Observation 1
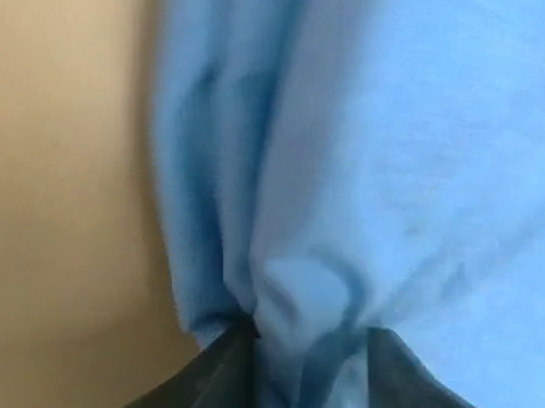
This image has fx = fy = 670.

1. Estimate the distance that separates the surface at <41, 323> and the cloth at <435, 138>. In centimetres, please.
9 centimeters.
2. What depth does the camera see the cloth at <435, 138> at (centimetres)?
15 centimeters.
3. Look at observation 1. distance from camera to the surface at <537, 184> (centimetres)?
17 centimeters.
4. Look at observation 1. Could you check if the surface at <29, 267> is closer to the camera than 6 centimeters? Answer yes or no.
No.
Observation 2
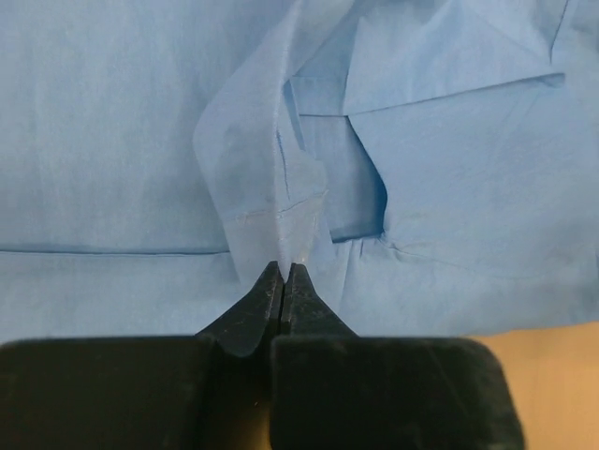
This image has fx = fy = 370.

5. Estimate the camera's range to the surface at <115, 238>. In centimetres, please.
21 centimeters.
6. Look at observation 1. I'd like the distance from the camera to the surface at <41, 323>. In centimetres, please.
13 centimeters.
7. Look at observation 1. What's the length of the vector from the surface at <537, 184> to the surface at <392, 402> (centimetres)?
9 centimeters.
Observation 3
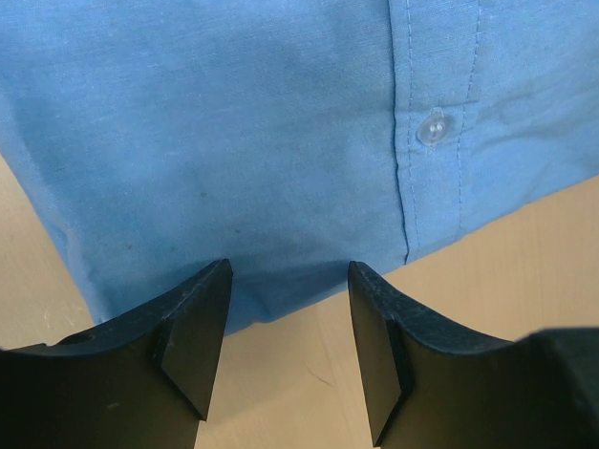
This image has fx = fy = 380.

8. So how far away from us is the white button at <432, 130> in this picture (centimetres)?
15 centimeters.
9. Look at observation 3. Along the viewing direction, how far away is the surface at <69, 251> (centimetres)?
12 centimeters.
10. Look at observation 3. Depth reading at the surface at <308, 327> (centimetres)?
17 centimeters.
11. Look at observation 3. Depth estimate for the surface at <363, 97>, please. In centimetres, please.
13 centimeters.
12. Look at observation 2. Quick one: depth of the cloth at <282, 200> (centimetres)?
21 centimeters.
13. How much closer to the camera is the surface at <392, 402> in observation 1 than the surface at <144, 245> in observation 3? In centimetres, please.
3 centimeters.
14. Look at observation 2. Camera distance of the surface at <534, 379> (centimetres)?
32 centimeters.
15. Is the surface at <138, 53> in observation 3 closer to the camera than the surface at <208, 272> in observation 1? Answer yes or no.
Yes.
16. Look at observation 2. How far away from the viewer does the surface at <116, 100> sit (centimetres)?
21 centimeters.
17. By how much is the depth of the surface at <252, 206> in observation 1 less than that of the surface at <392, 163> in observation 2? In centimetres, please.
12 centimeters.
